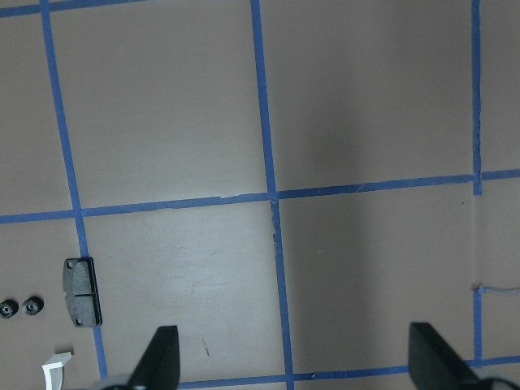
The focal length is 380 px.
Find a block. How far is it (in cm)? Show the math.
Pixel: (84, 291)
Endpoints: (76, 259), (86, 327)
Size in pixels = sqrt((86 - 76)^2 + (327 - 259)^2) = 69 px
Real size ≈ 8.8 cm
Depth = focal length * real size / size in pixels = 380 * 8.8 / 69 = 48.5 cm
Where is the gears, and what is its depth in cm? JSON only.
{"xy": [32, 305], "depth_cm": 47.6}
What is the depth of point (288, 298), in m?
0.472
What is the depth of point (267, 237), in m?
0.461
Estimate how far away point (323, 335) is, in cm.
47.9
